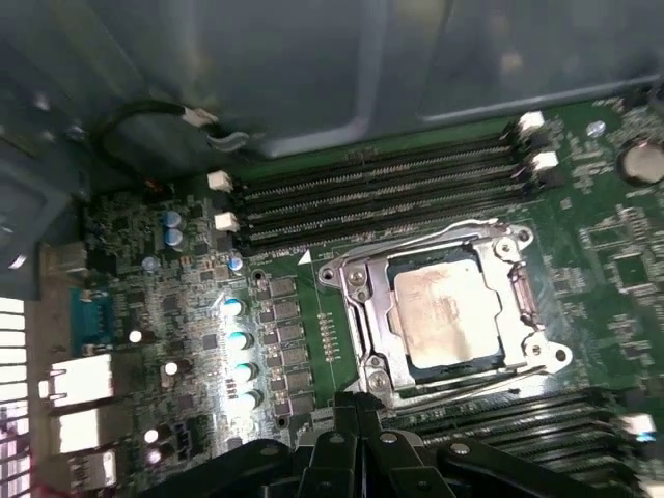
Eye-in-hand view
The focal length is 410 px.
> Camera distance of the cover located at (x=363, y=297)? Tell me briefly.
18.7 cm, roughly.
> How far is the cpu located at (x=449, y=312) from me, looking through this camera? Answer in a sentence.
It's about 17.9 cm away.
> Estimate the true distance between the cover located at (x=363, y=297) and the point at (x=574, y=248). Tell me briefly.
Just about 10.2 cm.
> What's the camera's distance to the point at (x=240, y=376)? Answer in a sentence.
That's 17.6 cm.
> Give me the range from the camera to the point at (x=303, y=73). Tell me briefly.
Estimated at 15.6 cm.
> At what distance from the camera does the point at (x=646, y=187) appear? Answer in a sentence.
That's 19.8 cm.
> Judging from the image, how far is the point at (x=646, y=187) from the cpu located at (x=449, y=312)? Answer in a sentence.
I'd say 11.9 cm.
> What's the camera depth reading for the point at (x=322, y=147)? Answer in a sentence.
That's 20.8 cm.
